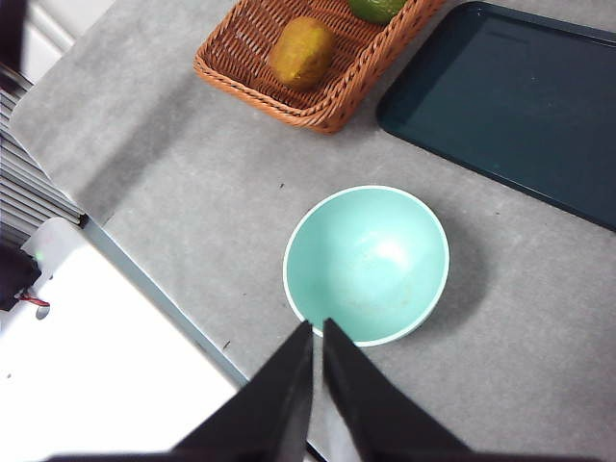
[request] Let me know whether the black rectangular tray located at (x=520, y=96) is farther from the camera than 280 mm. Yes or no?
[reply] yes
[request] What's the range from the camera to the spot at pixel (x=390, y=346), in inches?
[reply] Roughly 13.0 in from the viewpoint.
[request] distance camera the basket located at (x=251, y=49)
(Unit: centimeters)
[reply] 48.8 cm, roughly.
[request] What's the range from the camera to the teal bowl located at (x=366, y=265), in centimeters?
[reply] The depth is 36.0 cm.
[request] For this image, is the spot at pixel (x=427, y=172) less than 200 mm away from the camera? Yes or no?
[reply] no
